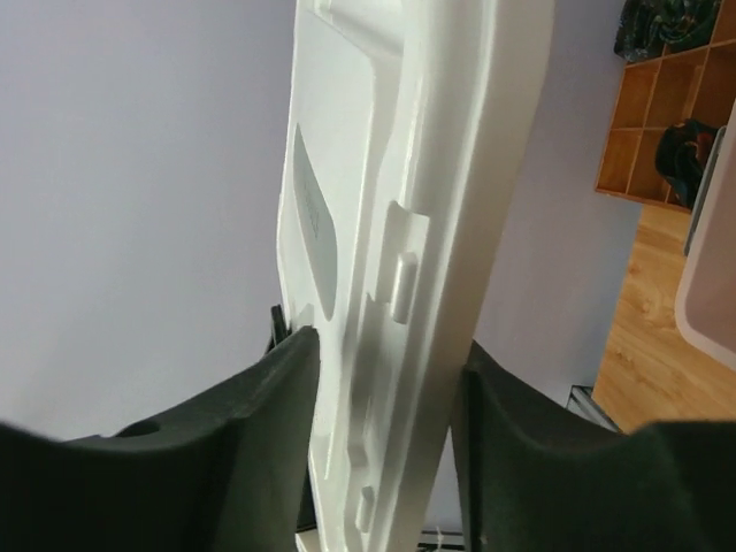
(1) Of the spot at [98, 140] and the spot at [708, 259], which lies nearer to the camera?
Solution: The spot at [708, 259].
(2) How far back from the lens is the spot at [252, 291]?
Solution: 28.4 inches.
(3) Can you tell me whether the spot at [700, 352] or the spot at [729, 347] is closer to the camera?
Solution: The spot at [729, 347].
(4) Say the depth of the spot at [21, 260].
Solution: 27.4 inches.
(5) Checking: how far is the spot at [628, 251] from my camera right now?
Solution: 28.6 inches.
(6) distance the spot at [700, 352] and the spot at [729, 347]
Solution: 9.6 inches.
